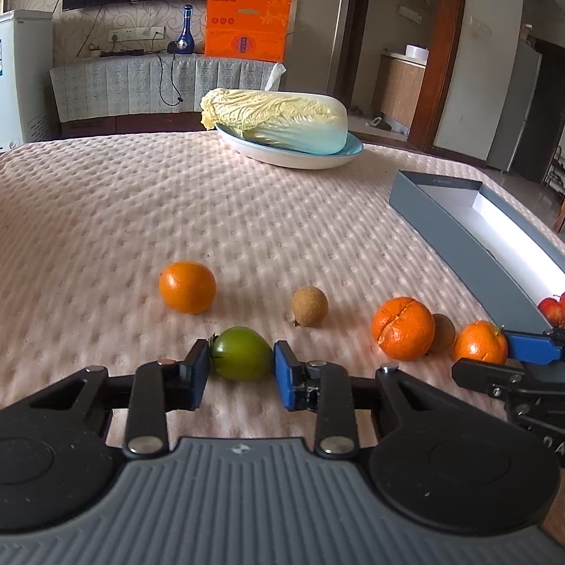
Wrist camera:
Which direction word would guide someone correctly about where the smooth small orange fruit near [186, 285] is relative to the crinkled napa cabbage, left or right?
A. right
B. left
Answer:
B
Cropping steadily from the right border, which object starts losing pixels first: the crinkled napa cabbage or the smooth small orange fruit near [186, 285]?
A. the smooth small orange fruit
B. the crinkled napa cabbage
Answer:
B
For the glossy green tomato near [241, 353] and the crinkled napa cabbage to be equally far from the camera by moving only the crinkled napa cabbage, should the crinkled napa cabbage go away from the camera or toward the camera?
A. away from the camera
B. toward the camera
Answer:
B
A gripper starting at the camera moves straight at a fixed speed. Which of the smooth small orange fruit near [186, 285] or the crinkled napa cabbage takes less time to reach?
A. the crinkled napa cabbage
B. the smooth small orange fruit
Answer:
B
